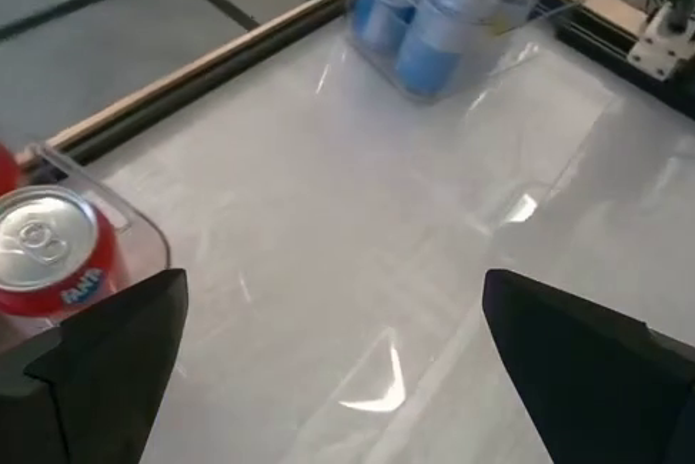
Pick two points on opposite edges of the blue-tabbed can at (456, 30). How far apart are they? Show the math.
Actual size ≈ 6.6 cm
Edge pixels: (416, 13), (481, 41)
Size in pixels = √((481 - 416)² + (41 - 13)²) = 71 px
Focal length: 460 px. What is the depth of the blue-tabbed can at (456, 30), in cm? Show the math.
Distance from the camera = focal length · actual size / size in pixels = 460 · 6.6 / 71 = 42.8 cm
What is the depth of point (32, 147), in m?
0.360
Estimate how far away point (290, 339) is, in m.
0.326
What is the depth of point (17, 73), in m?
1.591
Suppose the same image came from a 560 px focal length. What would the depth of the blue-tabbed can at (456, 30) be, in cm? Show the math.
Distance from the camera = focal length · actual size / size in pixels = 560 · 6.6 / 71 = 52.1 cm
